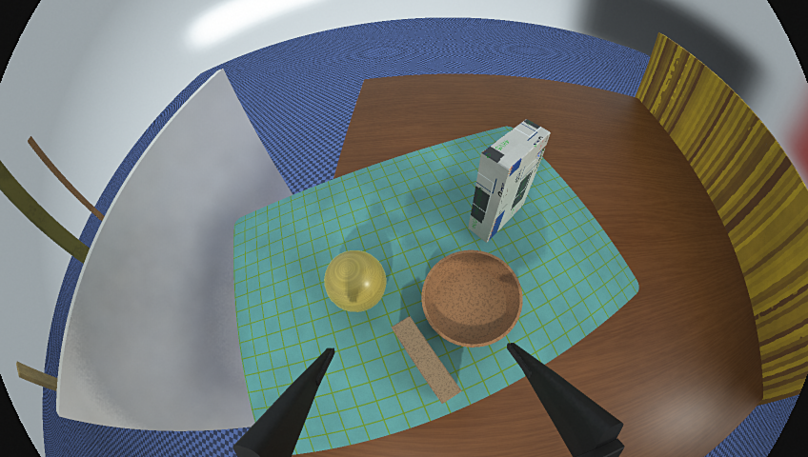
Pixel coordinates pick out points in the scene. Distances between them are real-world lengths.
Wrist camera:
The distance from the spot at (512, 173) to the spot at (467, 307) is 12.7 cm.
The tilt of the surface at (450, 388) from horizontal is 0 degrees.
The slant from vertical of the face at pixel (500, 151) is 90 degrees.
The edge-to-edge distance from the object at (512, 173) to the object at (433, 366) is 11.7 cm.
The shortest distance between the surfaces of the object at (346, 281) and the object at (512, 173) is 10.4 cm.
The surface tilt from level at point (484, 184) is 90 degrees.
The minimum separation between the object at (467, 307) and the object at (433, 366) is 1.1 cm.
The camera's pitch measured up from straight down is 33 degrees.
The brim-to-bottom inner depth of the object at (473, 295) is 2.0 cm.
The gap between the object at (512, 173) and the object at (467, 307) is 2.5 cm.
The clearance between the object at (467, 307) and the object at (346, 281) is 3.3 cm.
